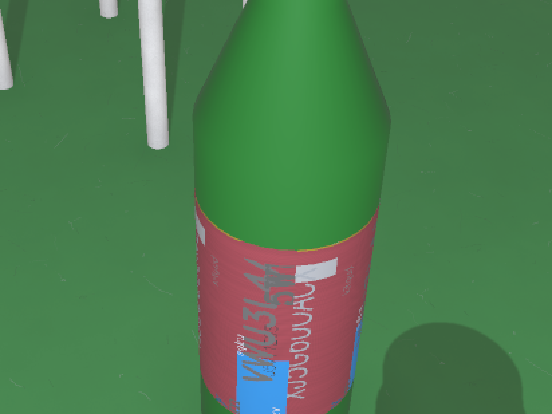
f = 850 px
What's the camera depth reading for the bottle @ x=288, y=161?
11.6 inches

How far is point x=123, y=2 from me, looking through this camera?
30.2 inches

What's the depth of point x=378, y=331 in this frame?
19.2 inches

Between point x=97, y=69 and the bottle @ x=288, y=161, how far is it?
16.8 inches

What's the distance from my viewpoint to point x=336, y=402?
15.7 inches

Which has the larger distance to the camera, point x=511, y=235 or point x=97, y=69?
point x=97, y=69

Looking at this photo, what's the depth of point x=231, y=219?
12.5 inches

